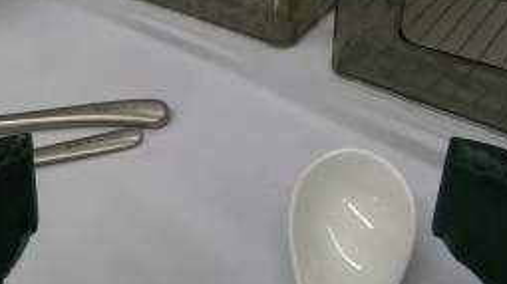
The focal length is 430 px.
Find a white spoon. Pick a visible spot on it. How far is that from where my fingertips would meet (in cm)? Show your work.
Where the fingertips would meet: at (224, 142), depth ≈ 11.2 cm
White spoon: at (352, 237), depth ≈ 14.9 cm
Forward = object depth − fingertip depth = 14.9 − 11.2 = 3.7 cm
Right of the fingertips ≈ 4.7 cm
Down from the fingertips ≈ 3.5 cm
Straight-line distance = √(forward² + right² + down²) = √(3.7² + 4.7² + 3.5²) = 6.9 cm
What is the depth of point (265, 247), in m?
0.163
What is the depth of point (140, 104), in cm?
22.9
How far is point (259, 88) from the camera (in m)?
0.231
